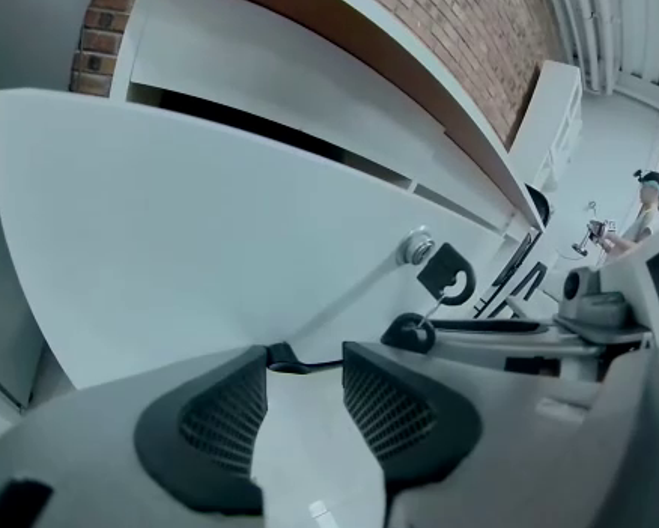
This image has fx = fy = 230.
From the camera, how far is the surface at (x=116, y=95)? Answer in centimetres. about 8.4 cm
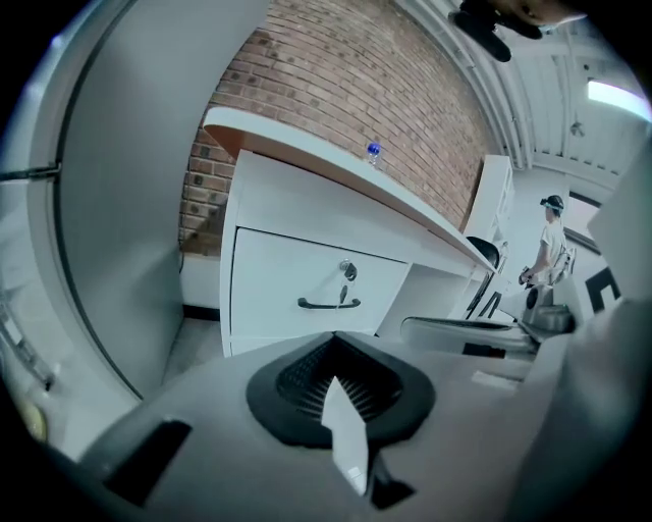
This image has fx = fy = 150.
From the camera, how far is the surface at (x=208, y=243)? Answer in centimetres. about 56.5 cm
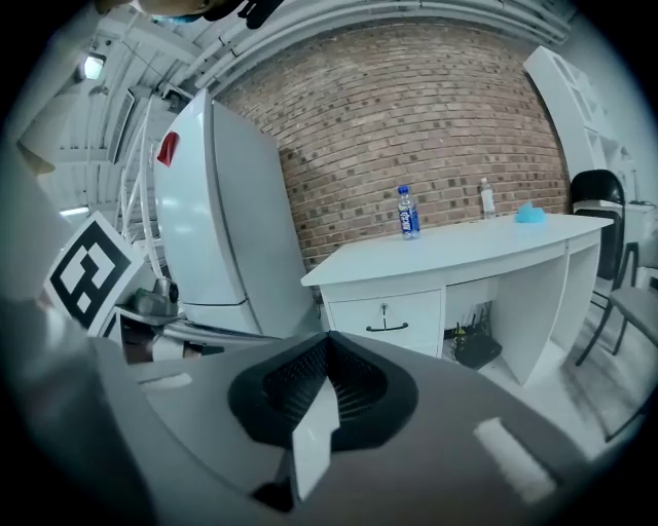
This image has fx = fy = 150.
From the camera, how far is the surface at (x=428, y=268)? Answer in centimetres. about 27.3 cm
